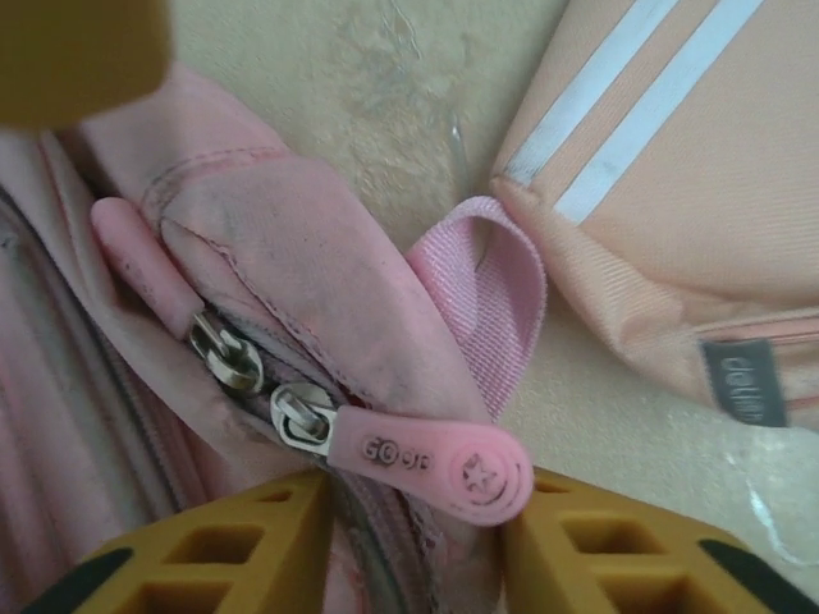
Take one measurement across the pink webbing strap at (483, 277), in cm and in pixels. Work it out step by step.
Actual size ≈ 3.7 cm
Edges: (449, 214), (528, 360)
Size in pixels = √((528 − 449)² + (360 − 214)²) = 166 px
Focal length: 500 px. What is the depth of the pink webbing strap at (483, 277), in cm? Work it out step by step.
Depth = focal length × actual size / size in pixels = 500 × 3.7 / 166 = 11.1 cm
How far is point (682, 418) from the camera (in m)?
0.125
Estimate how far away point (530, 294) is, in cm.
10.8
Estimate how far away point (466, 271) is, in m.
0.104
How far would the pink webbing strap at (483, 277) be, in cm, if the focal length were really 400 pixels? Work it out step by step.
Depth = focal length × actual size / size in pixels = 400 × 3.7 / 166 = 8.9 cm
